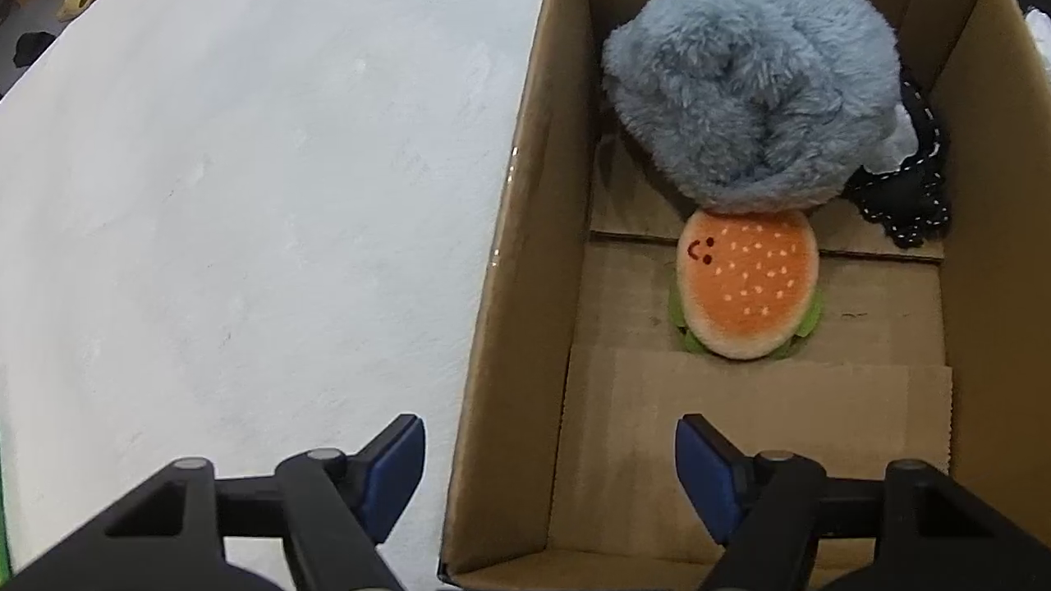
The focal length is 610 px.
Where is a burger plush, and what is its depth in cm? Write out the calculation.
Location: (748, 272)
Edges: (746, 216), (746, 359)
Size in pixels = 359 − 216 = 143 px
True size ≈ 4.5 cm
Depth = focal length × true size ÷ size in pixels = 610 × 4.5 ÷ 143 = 19.2 cm
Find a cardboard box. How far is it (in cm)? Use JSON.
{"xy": [967, 354], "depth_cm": 16.8}
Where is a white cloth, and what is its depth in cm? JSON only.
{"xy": [219, 227], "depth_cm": 27.2}
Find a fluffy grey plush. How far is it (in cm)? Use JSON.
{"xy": [753, 75], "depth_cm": 14.6}
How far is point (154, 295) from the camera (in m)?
0.26
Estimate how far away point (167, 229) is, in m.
0.28
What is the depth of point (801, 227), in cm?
18.4
